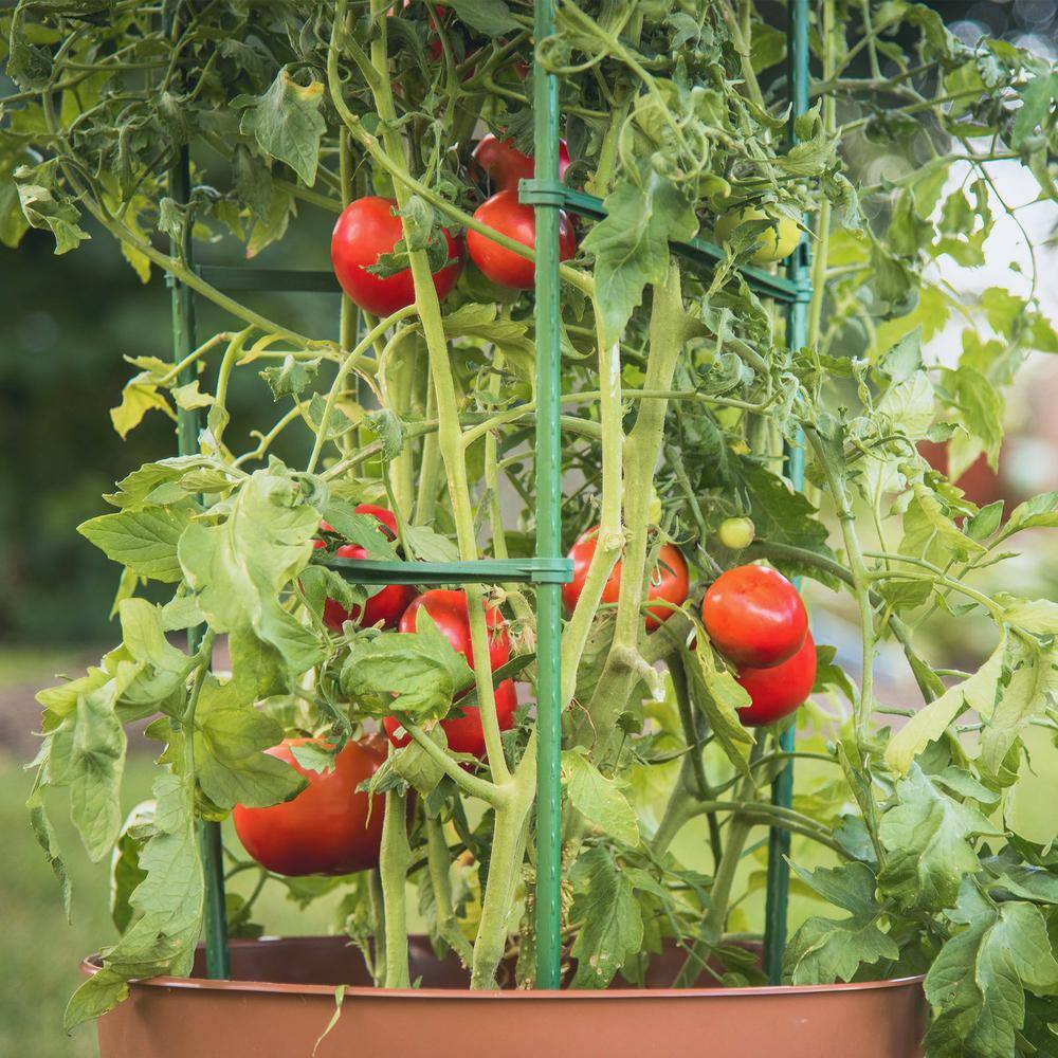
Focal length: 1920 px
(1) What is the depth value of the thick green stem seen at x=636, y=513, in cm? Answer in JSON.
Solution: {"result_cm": 96.8}
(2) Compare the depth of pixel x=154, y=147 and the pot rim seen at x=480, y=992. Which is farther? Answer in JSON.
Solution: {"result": "pixel x=154, y=147"}
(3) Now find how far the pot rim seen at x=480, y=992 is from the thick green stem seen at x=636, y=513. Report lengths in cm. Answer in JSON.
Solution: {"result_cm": 25.0}
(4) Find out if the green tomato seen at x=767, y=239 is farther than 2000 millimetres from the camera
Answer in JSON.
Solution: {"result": false}
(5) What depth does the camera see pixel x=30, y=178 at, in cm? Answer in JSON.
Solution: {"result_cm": 101.9}
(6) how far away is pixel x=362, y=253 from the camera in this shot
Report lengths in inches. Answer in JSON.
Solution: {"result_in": 38.7}
